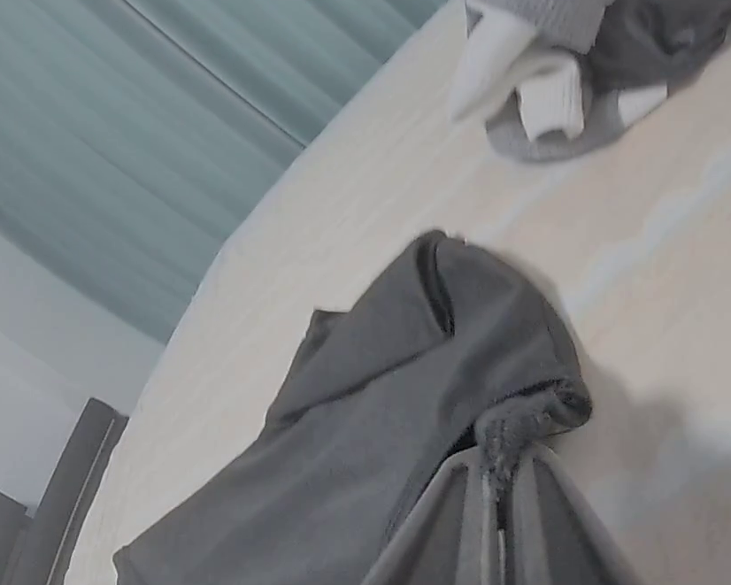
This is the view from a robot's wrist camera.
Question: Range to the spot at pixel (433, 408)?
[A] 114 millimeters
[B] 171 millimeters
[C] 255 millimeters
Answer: [B] 171 millimeters

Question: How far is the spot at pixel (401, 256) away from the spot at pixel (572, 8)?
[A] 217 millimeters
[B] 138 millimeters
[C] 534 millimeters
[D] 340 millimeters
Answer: [B] 138 millimeters

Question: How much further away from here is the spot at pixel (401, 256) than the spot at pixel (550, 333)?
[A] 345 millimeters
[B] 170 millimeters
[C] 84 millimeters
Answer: [C] 84 millimeters

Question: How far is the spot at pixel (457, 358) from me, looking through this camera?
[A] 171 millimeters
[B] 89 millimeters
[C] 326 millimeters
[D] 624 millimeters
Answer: [A] 171 millimeters

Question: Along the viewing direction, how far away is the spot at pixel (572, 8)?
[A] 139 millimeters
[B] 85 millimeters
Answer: [A] 139 millimeters

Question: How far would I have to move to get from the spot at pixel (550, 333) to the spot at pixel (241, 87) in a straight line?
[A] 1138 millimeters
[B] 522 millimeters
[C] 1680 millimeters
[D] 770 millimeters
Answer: [C] 1680 millimeters

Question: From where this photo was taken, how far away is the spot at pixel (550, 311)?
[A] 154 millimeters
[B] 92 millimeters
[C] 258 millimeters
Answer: [A] 154 millimeters

